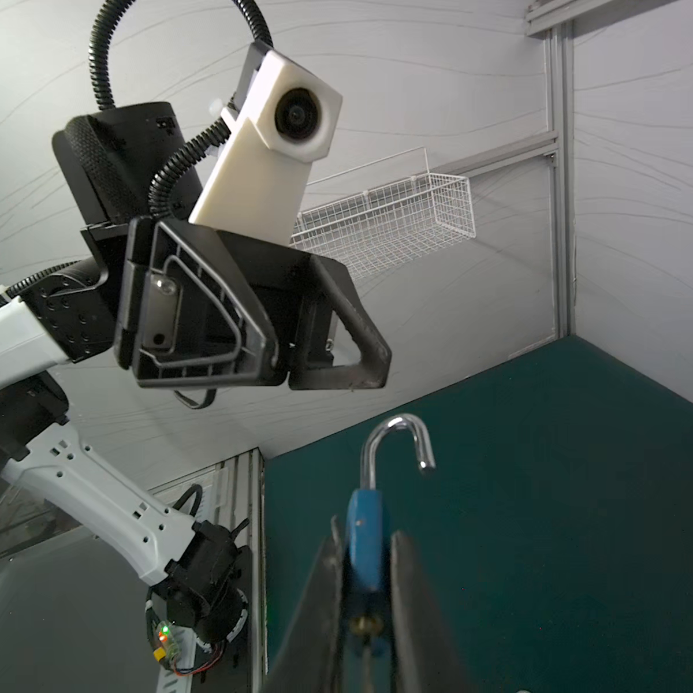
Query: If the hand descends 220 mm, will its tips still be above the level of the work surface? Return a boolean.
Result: True.
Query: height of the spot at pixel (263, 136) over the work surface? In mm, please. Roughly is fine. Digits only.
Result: 507
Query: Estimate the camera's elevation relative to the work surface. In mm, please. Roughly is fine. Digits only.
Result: 502
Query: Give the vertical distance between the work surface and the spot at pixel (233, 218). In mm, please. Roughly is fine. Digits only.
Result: 479
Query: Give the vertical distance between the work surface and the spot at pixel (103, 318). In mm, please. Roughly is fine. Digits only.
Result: 440
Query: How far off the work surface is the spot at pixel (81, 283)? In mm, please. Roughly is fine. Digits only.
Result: 462
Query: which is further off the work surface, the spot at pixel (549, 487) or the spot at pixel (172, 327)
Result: spot at pixel (172, 327)
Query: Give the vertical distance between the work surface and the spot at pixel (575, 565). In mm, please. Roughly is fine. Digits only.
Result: 0
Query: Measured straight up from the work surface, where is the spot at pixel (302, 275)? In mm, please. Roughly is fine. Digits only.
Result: 446
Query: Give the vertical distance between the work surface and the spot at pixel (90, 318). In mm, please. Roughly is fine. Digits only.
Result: 441
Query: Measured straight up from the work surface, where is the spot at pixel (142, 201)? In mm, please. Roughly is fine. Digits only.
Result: 495
